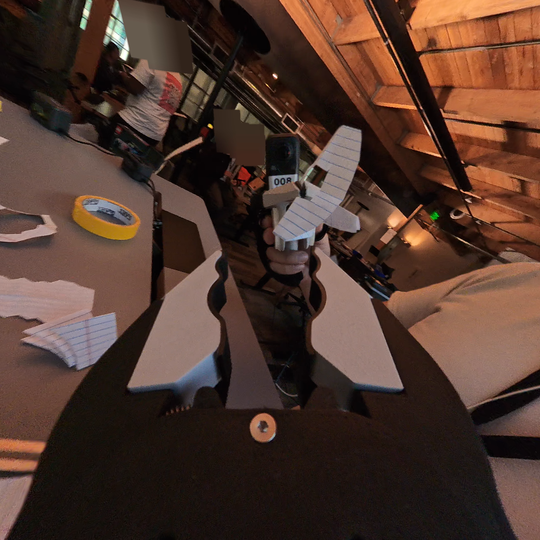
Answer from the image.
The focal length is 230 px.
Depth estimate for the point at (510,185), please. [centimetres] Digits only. 387.6
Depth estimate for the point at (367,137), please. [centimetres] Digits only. 456.9
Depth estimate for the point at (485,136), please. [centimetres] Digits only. 337.6
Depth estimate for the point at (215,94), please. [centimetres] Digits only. 173.4
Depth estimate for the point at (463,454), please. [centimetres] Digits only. 4.9
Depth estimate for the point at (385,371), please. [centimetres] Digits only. 6.5
